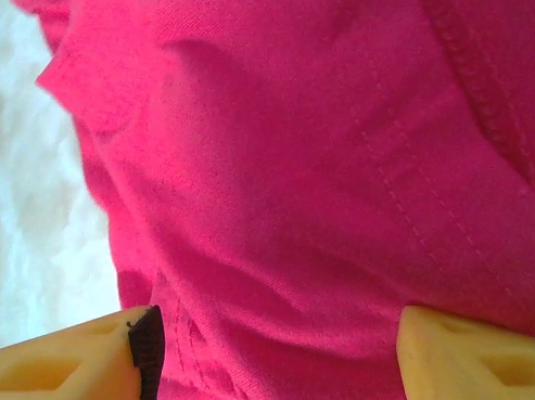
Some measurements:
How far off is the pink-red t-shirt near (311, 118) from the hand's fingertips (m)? 0.046 m.
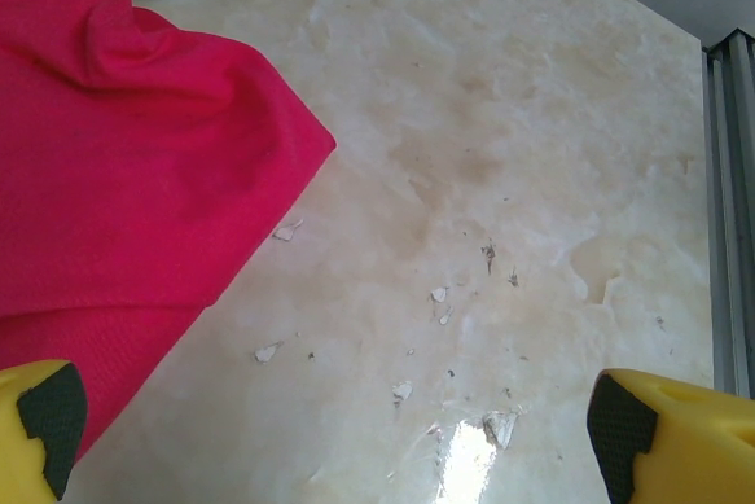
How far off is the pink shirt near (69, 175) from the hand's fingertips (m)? 0.134 m.
